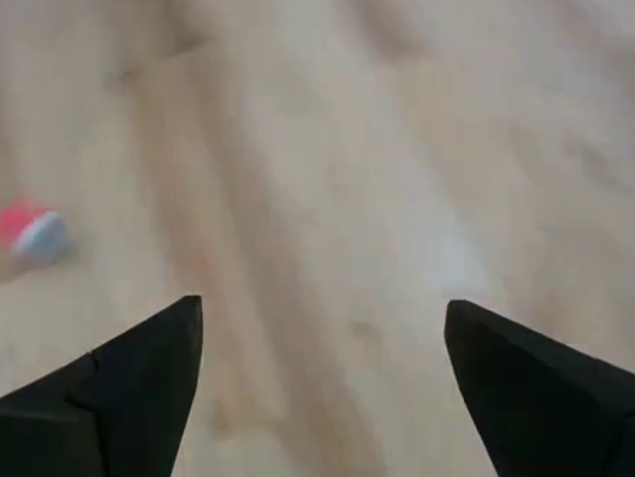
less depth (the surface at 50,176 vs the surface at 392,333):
the surface at 392,333
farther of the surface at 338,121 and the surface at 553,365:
the surface at 338,121
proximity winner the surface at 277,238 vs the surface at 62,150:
the surface at 277,238
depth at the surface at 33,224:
31.0 cm
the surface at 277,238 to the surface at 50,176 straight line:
18.8 cm
